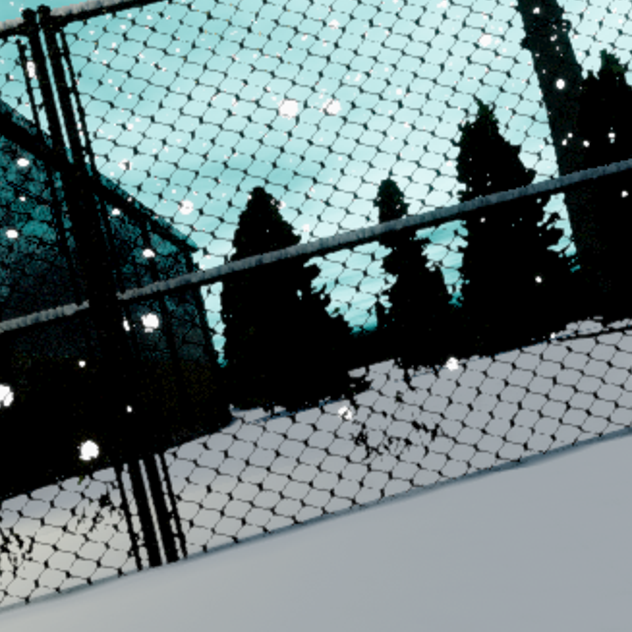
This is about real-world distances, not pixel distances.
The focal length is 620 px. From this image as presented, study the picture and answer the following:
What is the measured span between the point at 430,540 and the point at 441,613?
27.3 inches

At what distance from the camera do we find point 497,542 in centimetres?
199

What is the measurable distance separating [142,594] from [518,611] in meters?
1.90

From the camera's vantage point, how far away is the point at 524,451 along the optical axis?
122 inches

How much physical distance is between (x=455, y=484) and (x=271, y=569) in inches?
40.2

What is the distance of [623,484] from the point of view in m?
2.21

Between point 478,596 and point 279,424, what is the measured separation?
19.5 m

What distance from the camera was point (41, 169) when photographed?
1276 inches

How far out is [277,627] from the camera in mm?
1873

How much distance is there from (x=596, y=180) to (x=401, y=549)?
220 cm

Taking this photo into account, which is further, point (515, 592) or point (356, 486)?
point (356, 486)

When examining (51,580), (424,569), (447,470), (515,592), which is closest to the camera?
(515,592)

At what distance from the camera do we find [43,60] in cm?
357

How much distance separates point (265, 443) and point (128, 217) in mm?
33621

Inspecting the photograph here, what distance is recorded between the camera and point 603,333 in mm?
19864

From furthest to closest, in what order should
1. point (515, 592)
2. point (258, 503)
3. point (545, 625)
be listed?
point (258, 503) > point (515, 592) > point (545, 625)

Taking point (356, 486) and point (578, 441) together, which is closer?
point (578, 441)

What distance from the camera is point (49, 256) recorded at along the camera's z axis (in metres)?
30.6

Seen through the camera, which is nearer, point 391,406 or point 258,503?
point 258,503

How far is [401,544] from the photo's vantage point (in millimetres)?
2340

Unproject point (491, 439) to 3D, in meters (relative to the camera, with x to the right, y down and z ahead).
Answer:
(1.20, 0.83, 4.01)

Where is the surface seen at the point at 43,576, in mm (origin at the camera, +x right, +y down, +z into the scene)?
(-1566, 1548, 3944)

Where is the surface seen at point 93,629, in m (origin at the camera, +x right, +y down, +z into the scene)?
(-0.80, 1.16, 2.44)
